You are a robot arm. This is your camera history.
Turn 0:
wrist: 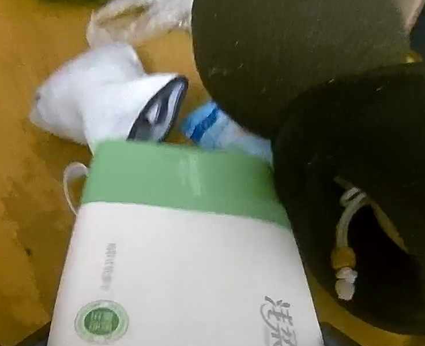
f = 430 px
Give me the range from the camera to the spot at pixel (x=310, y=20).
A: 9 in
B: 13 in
A
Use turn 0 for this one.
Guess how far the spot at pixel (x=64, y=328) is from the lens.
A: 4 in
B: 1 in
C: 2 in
A
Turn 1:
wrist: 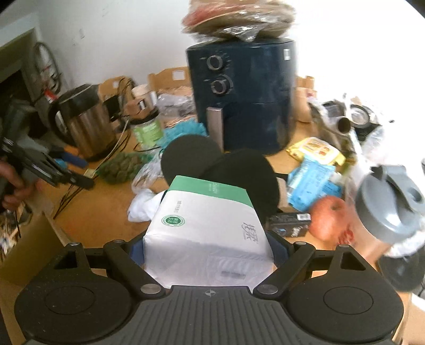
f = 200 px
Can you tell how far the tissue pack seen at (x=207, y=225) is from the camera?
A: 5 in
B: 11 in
A
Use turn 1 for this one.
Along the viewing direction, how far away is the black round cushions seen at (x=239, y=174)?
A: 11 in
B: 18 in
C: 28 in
A
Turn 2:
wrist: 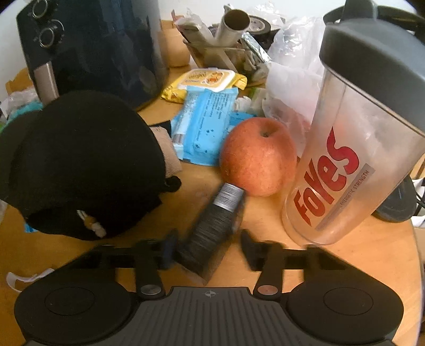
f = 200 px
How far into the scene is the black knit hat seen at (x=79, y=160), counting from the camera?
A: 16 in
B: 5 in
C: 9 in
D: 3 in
B
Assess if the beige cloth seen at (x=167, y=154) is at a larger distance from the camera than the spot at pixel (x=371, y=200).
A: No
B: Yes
B
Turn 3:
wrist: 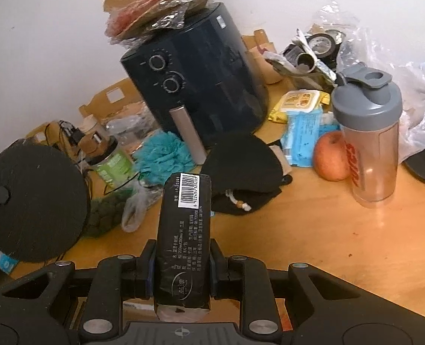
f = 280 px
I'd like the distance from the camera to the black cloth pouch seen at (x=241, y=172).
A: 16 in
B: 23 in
A
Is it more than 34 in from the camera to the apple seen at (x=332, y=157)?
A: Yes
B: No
B
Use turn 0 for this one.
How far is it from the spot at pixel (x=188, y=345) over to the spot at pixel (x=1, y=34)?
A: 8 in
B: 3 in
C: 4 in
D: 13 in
D
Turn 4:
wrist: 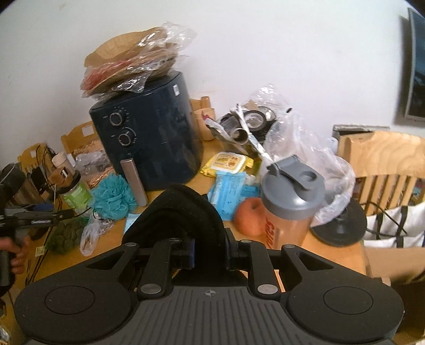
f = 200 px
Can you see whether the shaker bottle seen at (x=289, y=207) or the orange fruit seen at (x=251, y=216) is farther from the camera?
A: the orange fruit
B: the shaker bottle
A
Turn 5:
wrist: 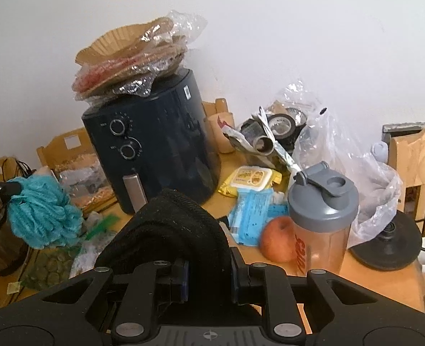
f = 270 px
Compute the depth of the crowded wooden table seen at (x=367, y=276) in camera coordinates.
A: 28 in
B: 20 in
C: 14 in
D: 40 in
C
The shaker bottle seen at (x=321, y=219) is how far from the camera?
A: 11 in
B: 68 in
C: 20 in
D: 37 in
A
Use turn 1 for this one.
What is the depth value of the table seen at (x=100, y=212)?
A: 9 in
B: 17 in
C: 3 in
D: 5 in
B
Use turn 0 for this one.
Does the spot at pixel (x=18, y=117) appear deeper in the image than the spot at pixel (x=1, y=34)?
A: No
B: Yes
A
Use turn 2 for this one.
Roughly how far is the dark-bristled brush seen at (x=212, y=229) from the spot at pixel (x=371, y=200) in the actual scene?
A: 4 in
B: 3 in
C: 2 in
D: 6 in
A
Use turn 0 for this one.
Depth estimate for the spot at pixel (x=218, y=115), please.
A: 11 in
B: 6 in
A
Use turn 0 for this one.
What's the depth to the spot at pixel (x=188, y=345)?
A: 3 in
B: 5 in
B
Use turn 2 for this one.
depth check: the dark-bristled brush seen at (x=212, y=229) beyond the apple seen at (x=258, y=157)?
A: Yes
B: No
B
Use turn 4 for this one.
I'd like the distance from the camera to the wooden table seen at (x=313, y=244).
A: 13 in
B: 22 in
A
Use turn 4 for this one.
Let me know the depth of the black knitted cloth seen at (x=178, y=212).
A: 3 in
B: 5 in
B
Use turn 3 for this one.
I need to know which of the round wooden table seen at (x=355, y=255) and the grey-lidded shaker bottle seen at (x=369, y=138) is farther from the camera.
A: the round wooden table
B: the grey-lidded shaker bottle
A
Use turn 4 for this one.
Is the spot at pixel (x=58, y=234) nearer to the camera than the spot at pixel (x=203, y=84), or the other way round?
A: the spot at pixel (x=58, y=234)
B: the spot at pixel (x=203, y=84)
A
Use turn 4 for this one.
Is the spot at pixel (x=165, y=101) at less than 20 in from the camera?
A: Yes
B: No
A
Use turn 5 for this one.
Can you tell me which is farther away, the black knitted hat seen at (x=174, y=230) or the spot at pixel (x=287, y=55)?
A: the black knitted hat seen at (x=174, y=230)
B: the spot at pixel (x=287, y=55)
B
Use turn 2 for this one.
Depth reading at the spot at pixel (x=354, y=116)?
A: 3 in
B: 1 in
A
